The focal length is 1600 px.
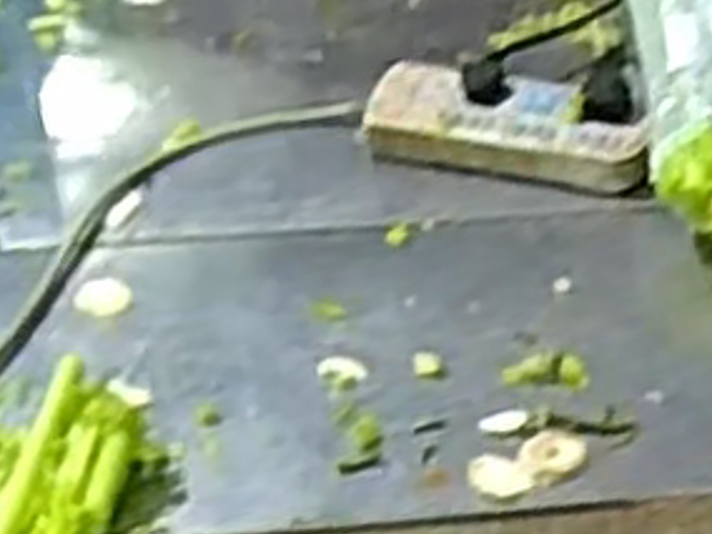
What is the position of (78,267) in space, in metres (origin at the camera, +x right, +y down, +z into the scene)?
(-0.162, 0.000, 0.962)

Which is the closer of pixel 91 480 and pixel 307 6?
pixel 91 480

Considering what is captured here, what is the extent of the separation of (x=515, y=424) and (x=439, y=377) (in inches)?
2.17

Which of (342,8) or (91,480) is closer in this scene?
(91,480)

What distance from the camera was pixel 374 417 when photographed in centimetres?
85.4

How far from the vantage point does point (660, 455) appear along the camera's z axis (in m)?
0.820

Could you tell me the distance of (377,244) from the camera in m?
0.965

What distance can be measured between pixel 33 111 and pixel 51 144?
42 millimetres

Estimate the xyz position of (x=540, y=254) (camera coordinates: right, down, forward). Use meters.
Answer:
(0.110, -0.008, 0.950)

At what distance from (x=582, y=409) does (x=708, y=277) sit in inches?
5.12

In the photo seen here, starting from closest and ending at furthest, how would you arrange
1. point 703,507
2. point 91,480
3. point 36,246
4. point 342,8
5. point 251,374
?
point 703,507, point 91,480, point 251,374, point 36,246, point 342,8

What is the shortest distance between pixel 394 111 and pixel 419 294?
14.4 cm

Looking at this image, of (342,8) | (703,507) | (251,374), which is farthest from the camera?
(342,8)

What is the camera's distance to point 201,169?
1039 mm

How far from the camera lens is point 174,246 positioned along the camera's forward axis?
97.5 centimetres

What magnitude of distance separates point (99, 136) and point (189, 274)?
6.01 inches

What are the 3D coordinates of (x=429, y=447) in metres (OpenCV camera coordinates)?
(0.039, 0.094, 0.835)

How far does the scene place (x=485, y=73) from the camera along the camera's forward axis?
1041 mm

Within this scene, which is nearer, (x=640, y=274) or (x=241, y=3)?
(x=640, y=274)

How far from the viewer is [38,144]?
1.059 meters

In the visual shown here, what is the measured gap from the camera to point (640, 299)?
0.911 m

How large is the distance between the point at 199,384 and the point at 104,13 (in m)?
0.407

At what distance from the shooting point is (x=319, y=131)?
106.0 centimetres
